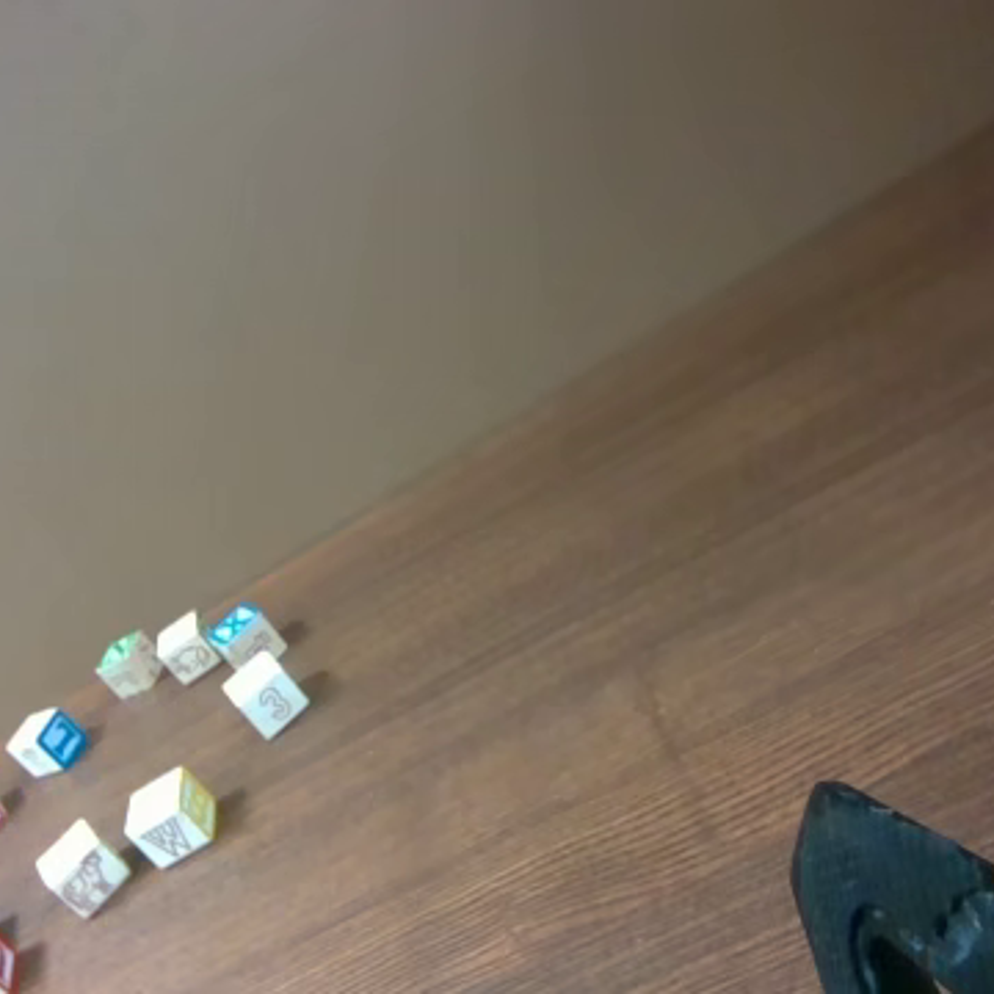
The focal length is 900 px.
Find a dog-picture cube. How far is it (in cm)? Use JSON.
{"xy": [51, 741], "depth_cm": 58.0}
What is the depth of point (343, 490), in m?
0.64
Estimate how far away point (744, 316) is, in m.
0.56
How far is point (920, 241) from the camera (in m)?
0.51
